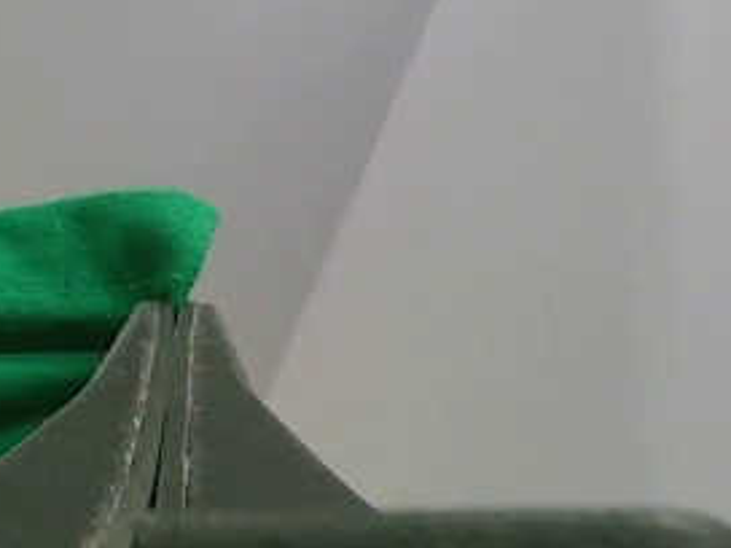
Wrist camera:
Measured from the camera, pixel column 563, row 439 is 0.651 meters away.
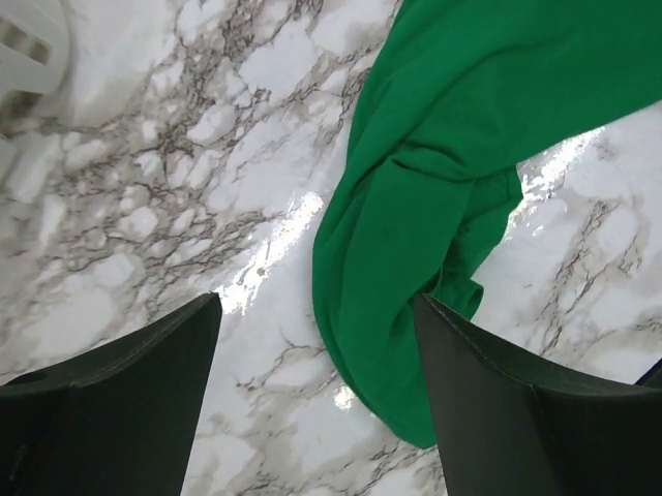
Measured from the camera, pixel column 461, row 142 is 0.268 meters away.
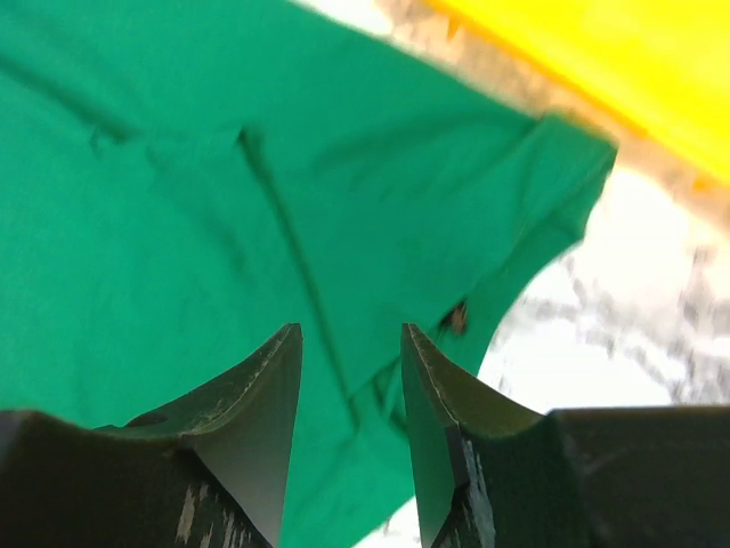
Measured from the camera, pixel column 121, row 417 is 0.273 meters away.
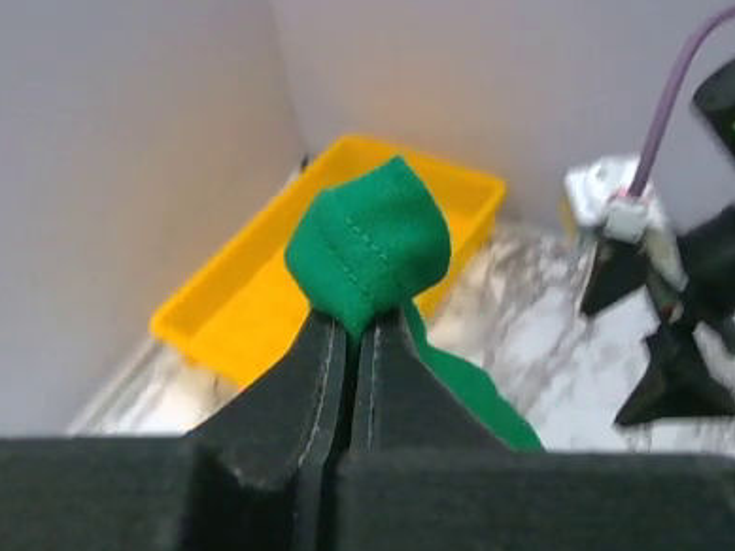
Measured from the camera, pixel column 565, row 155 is 0.848 meters away.
